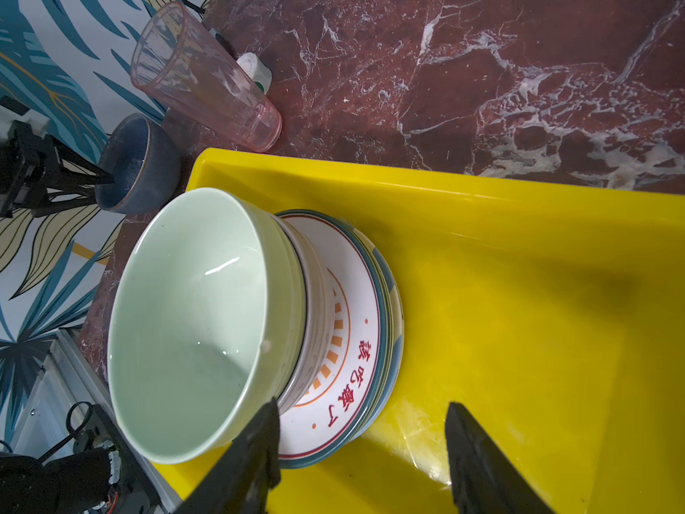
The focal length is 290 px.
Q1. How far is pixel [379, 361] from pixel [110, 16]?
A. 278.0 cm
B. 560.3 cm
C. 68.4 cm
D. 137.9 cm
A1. C

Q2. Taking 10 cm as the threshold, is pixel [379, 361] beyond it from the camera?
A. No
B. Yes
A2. B

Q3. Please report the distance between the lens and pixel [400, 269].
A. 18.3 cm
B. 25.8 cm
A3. B

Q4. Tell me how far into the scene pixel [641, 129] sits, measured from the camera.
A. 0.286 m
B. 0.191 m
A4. B

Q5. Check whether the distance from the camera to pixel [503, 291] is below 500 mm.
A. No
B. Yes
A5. B

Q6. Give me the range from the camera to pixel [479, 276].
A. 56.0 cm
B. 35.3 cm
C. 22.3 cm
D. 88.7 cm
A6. C

